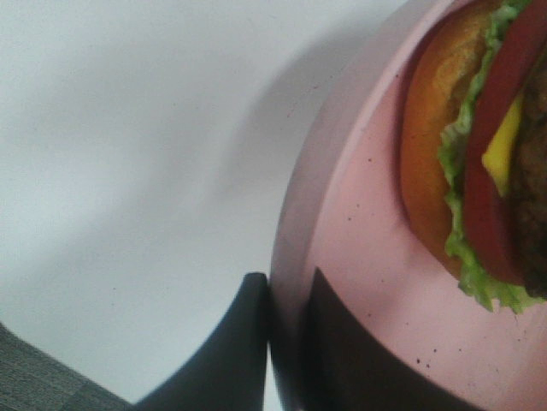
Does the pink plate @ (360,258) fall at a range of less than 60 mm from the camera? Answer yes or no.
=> No.
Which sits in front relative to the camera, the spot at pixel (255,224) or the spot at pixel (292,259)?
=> The spot at pixel (292,259).
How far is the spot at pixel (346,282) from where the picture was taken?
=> Approx. 128 mm.
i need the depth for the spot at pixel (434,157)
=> Approx. 122 mm.
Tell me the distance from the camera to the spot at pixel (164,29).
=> Approx. 185 mm.
